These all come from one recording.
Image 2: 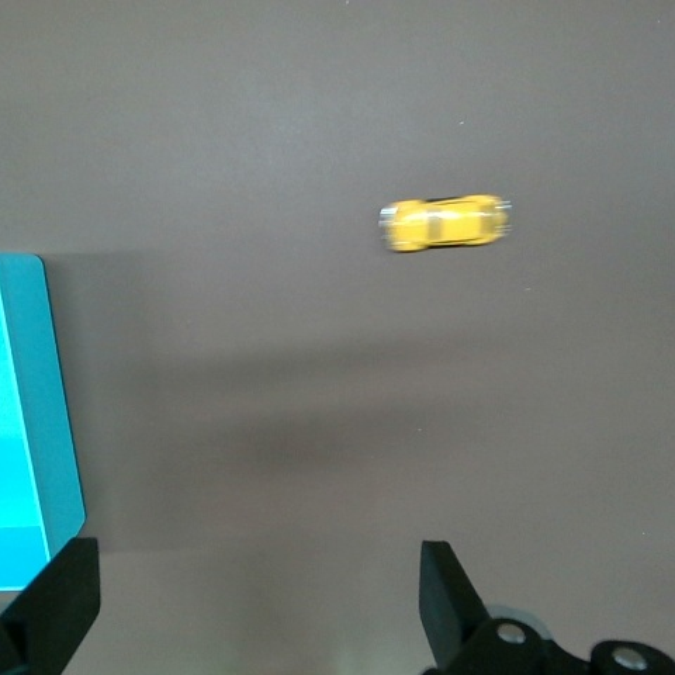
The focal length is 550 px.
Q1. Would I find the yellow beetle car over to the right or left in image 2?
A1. Right

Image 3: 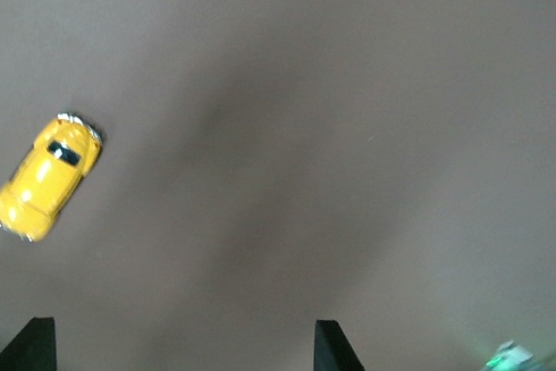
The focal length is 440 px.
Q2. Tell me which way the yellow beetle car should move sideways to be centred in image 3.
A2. Right

